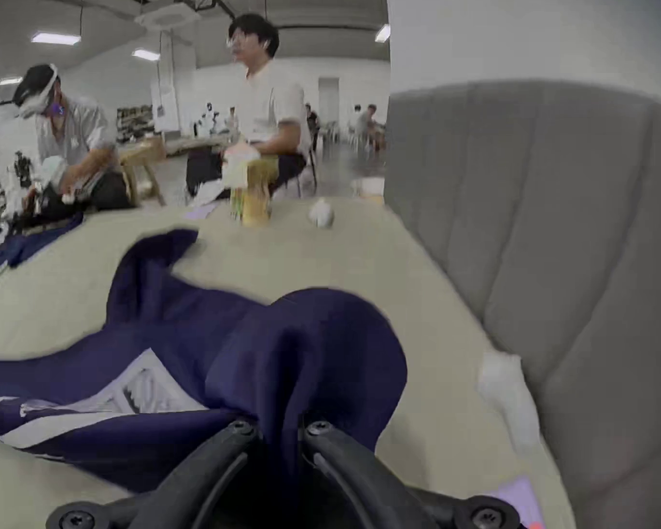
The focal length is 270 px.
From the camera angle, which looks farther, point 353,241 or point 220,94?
point 220,94

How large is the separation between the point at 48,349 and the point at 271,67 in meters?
1.32

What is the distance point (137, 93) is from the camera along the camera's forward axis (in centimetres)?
637.3

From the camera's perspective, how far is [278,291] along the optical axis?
450mm

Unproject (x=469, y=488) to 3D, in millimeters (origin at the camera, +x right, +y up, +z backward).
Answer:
(148, -207, -187)

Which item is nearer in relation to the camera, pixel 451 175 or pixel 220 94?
pixel 451 175

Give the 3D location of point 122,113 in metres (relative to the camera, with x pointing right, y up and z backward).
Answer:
(-6.664, 5.393, -6.564)

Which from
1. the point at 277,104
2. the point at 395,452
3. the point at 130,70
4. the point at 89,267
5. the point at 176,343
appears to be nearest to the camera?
the point at 395,452

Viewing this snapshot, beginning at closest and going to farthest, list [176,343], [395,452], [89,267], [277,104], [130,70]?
[395,452], [176,343], [89,267], [277,104], [130,70]

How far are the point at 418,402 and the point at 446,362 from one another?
0.272 ft

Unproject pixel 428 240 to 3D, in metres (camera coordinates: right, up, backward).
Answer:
(0.224, 0.056, -0.607)

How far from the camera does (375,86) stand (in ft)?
24.05

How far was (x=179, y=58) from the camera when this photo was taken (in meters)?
6.13

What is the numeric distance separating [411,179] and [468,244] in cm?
30.2

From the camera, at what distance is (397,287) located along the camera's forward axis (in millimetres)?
484

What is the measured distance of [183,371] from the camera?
265mm

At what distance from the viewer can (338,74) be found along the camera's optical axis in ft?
23.29

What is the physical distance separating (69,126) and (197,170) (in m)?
0.74

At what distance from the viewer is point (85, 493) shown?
122mm

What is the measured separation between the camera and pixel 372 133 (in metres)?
6.63

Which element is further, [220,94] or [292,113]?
[220,94]

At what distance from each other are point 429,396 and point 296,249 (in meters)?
0.41

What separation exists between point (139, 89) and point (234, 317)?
10.25 m
